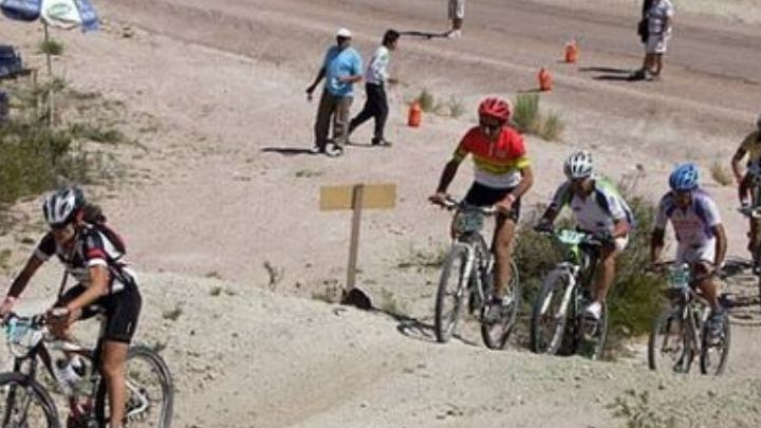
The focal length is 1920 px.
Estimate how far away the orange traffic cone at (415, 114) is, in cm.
2378.1
